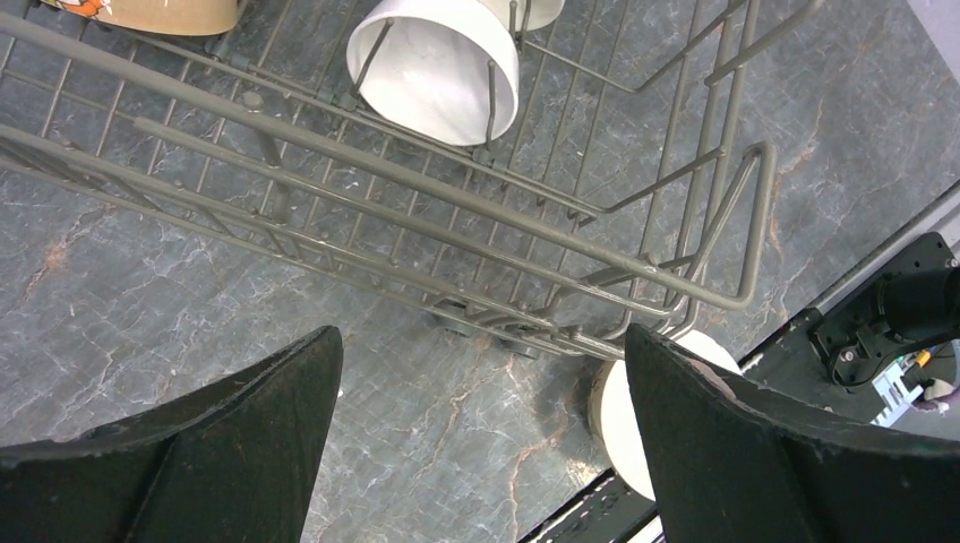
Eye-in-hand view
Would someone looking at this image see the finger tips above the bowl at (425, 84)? No.
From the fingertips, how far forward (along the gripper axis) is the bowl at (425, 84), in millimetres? Roughly 237 mm.
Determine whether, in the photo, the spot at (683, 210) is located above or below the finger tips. In the photo, the spot at (683, 210) is above the finger tips.
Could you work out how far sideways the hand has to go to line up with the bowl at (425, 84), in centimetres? Maybe 4.0 cm left.
